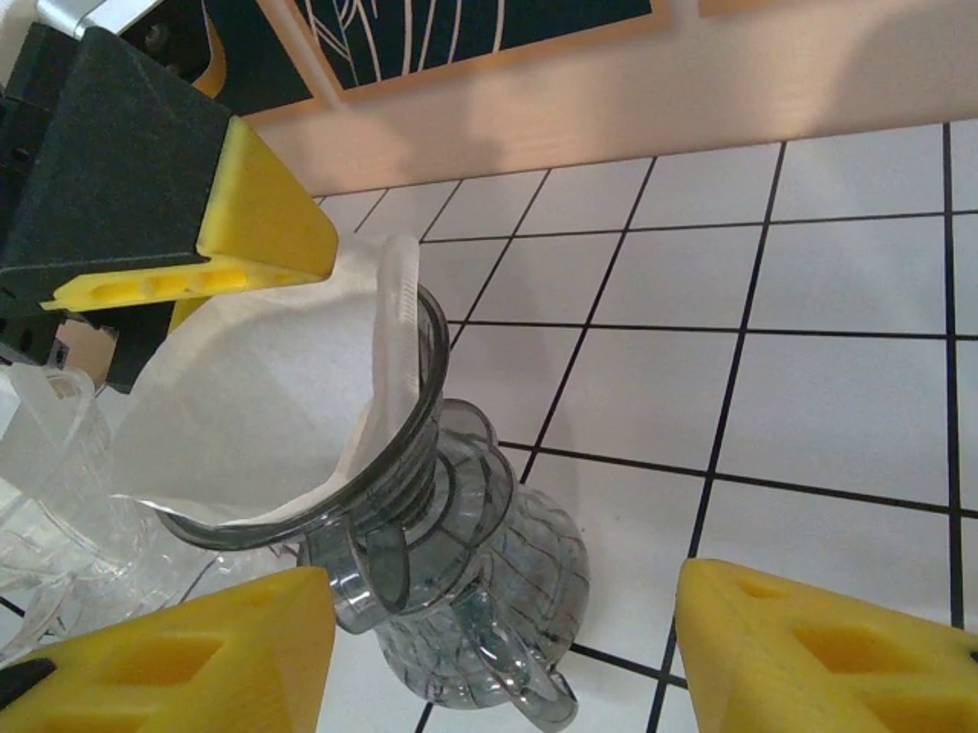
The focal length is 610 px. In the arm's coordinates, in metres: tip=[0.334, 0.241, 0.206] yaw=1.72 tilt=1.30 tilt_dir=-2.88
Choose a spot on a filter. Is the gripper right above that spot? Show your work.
Filter: pixel (260, 397)
Going straight down, the gripper lands: below the picture
Gap right in the picture ≈ -0.097 m
Gap up in the picture ≈ 0.102 m
Picture right, in the arm's axes = (cos(yaw), sin(yaw)) = (cos(1.72), sin(1.72)) = (-0.149, 0.989)
Picture up, in the arm's axes = (-sin(yaw), cos(yaw)) = (-0.989, -0.149)
Move = gap right × picture right + gap up × picture up = -0.097 × (-0.149, 0.989) + 0.102 × (-0.989, -0.149) = (-0.086, -0.111) m
Goal = tip + move = (0.334, 0.241) + (-0.086, -0.111) = (0.248, 0.130) m
Length of the move = √((-0.086)² + (-0.111)²) = 0.140 m
Lined up (within 0.02 m)? 0.140 ≥ 0.02, so no
